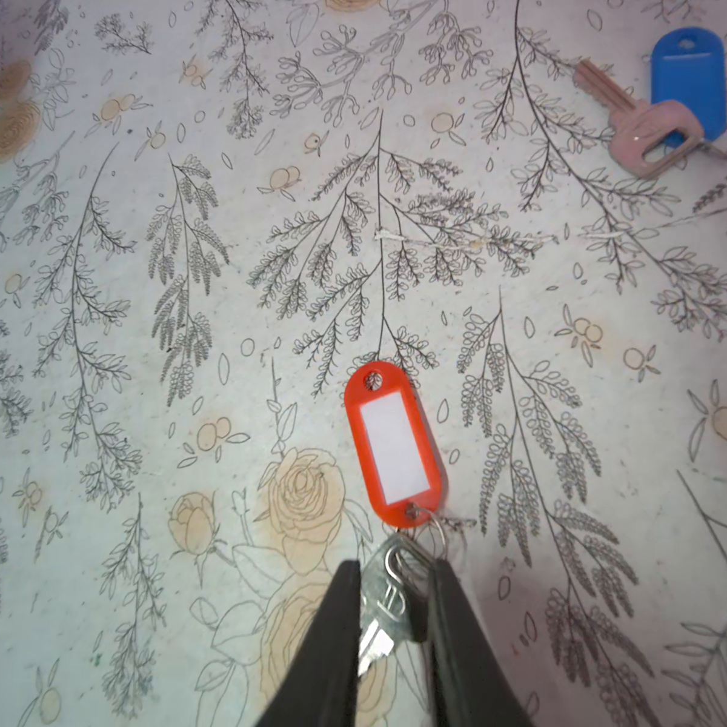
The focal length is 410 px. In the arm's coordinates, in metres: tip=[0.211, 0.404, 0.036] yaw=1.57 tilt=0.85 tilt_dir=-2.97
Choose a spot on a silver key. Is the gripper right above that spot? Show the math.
Silver key: at (388, 598)
Spot straight below the gripper: (403, 574)
Gap right in the picture: about -0.005 m
Gap up in the picture: about -0.006 m
Picture right, in the arm's axes = (cos(yaw), sin(yaw)) = (cos(1.57), sin(1.57)) = (0.001, 1.000)
Picture up, in the arm's axes = (-sin(yaw), cos(yaw)) = (-1.000, 0.001)
Move = gap right * picture right + gap up * picture up = -0.005 * (0.001, 1.000) + (-0.006) * (-1.000, 0.001) = (0.006, -0.005) m
New position = tip + move = (0.211, 0.404) + (0.006, -0.005) = (0.217, 0.399) m
Length of the move = sqrt(0.006^2 + (-0.005)^2) = 0.008 m
Lined up (within 0.02 m)? 0.008 < 0.02, so yes
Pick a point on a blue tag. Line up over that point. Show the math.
Blue tag: at (689, 82)
Spot straight below the gripper: (403, 574)
Gap right in the picture: about 0.102 m
Gap up in the picture: about 0.142 m
Picture right, in the arm's axes = (cos(yaw), sin(yaw)) = (cos(1.57), sin(1.57)) = (0.001, 1.000)
Picture up, in the arm's axes = (-sin(yaw), cos(yaw)) = (-1.000, 0.001)
Move = gap right * picture right + gap up * picture up = 0.102 * (0.001, 1.000) + 0.142 * (-1.000, 0.001) = (-0.142, 0.102) m
New position = tip + move = (0.211, 0.404) + (-0.142, 0.102) = (0.069, 0.506) m
Length of the move = sqrt((-0.142)^2 + 0.102^2) = 0.175 m
Lined up already (within 0.02 m)? 0.175 >= 0.02, so no
